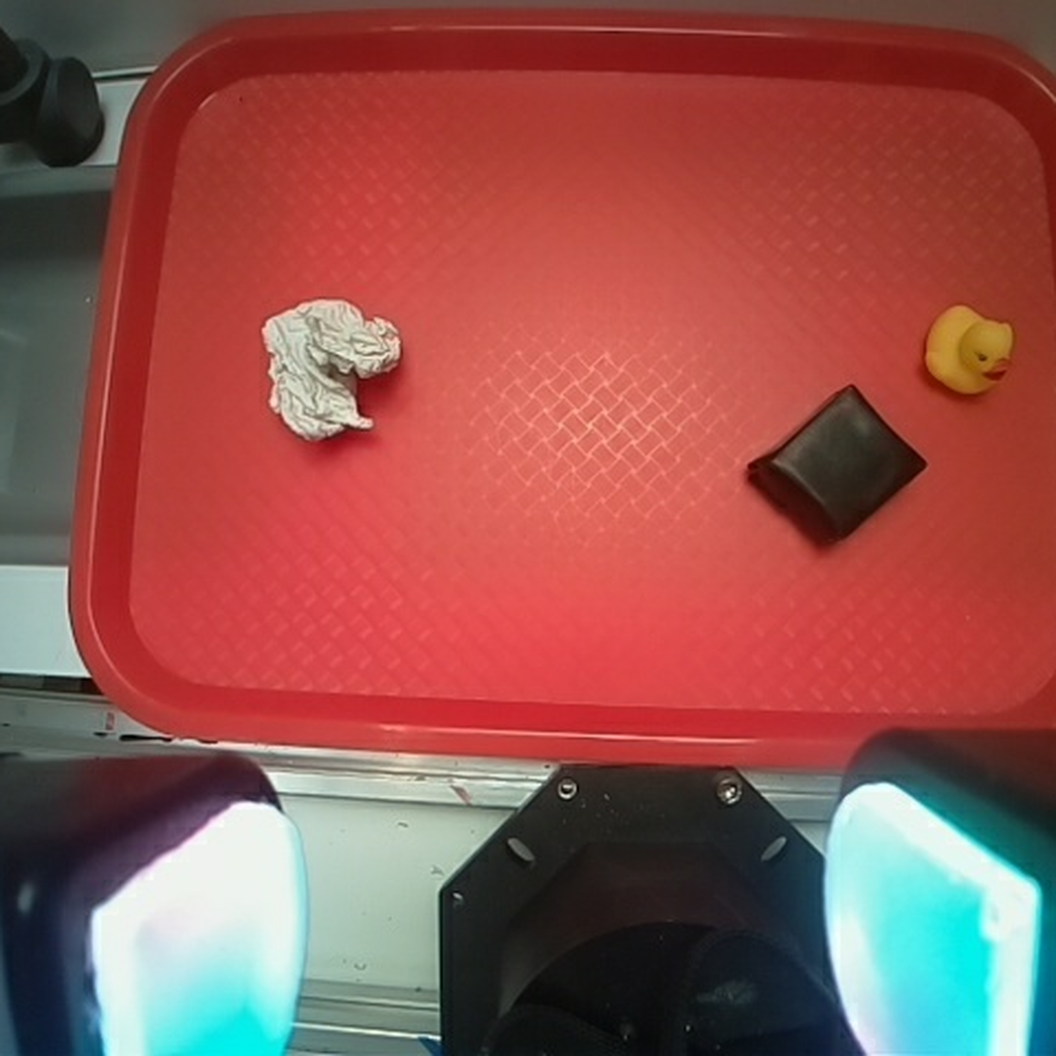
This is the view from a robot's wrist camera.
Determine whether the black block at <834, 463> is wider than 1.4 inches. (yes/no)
Yes.
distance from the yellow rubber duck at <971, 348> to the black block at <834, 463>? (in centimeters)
7.3
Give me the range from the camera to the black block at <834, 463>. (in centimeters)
27.3
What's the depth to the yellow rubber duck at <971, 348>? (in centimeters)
27.6
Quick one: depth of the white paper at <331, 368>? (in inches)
10.9
